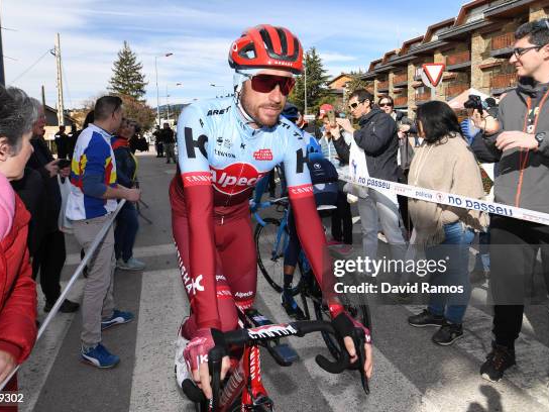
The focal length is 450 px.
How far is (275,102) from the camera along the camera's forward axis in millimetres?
2342

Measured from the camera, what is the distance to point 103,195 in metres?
4.05

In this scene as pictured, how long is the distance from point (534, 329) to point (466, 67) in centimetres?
4433

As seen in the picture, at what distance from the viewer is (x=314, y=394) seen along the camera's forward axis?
3.41 metres

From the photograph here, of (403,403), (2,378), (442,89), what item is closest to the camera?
(2,378)

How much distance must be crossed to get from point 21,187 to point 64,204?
2.72 meters

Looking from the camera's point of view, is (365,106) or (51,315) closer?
(51,315)

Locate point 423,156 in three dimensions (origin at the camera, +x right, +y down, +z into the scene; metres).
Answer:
(1.47, -0.49, 4.49)

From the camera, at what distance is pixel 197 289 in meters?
2.00

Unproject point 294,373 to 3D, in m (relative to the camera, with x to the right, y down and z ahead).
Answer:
(0.16, 1.38, 3.73)

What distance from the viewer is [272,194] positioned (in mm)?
13845

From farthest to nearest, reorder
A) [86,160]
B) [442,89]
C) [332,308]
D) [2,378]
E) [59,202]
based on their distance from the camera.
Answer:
[442,89] → [59,202] → [86,160] → [332,308] → [2,378]

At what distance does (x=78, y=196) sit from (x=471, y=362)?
12.5 ft

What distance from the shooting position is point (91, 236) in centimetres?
418

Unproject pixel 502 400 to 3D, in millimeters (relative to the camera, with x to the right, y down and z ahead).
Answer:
(1642, 1402, 3290)

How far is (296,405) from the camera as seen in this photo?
3.26m

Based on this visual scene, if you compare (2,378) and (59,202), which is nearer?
(2,378)

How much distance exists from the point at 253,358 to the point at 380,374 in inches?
75.7

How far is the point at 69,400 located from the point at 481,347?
11.6 feet

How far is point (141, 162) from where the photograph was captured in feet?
104

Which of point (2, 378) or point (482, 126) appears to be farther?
point (482, 126)

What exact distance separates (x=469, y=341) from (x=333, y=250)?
1.52m

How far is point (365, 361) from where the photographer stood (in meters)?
1.85
